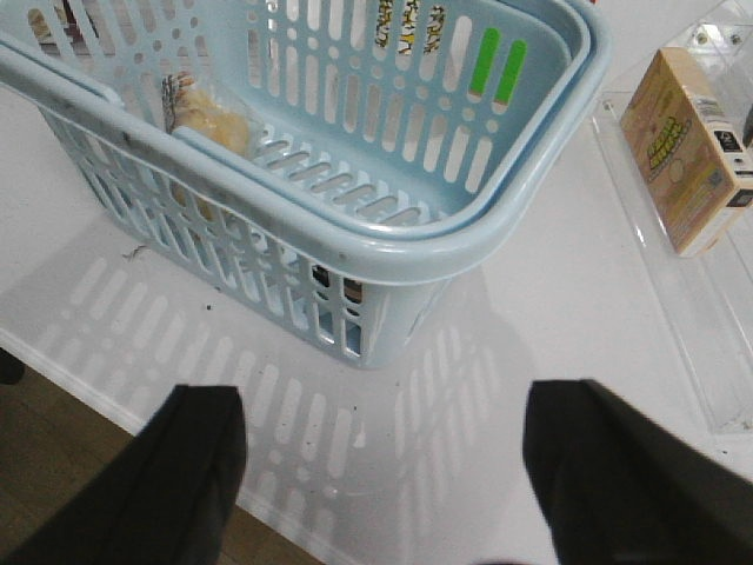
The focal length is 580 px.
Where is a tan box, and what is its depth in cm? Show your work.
Pixel: (694, 164)
Endpoints: (641, 172), (731, 124)
Apparent size = sqrt((731 - 641)^2 + (172 - 124)^2) = 102 px
Real size: about 8.2 cm
Depth = focal length * real size / apparent size = 580 * 8.2 / 102 = 46.6 cm
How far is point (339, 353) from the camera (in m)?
0.381
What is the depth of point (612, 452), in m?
0.087
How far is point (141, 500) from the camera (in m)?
0.079
